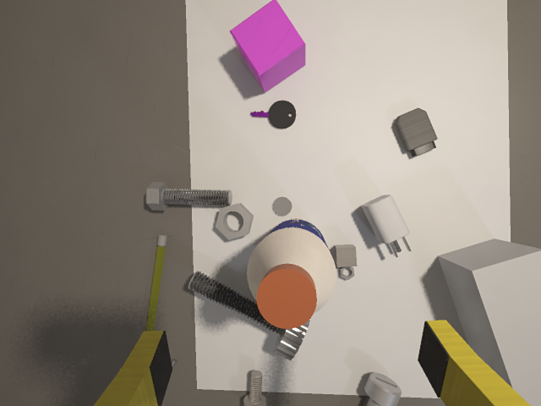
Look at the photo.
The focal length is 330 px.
The cube at (345, 255) lies at a distance from the coin at (282, 205) of about 3.1 inches.
Compared with the bottle at (292, 282), the nut at (348, 276) is farther from the lens by 6.3 inches.
From where the picture was taken, the cube at (345, 255) is about 12.0 inches away.
The depth of the charger at (386, 222) is 11.3 inches.
The scene depth at pixel (63, 119) is 13.9 inches.
The 3D distance between the bottle at (292, 282) and the nut at (348, 276) comes to 6.9 inches.
